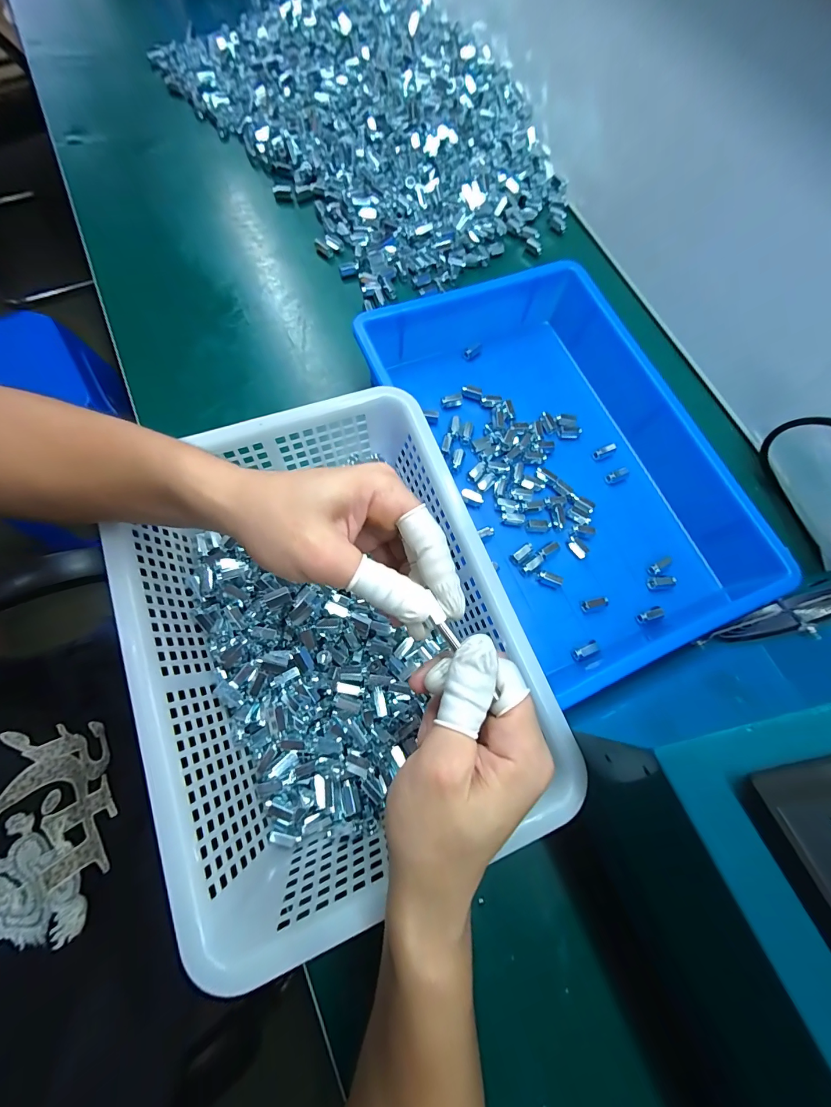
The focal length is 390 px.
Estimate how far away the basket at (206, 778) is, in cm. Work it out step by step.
Edges: (190, 438), (385, 858)
Actual span ≈ 34.2 cm
Apparent span = √((385 − 190)² + (858 − 438)²) = 463 px
Distance from the camera = focal length × actual span ÷ apparent span = 390 × 34.2 ÷ 463 = 28.8 cm
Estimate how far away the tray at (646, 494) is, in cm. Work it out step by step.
Edges: (478, 284), (686, 645)
Actual span ≈ 39.5 cm
Apparent span = √((686 − 478)² + (645 − 284)²) = 417 px
Distance from the camera = focal length × actual span ÷ apparent span = 390 × 39.5 ÷ 417 = 36.9 cm
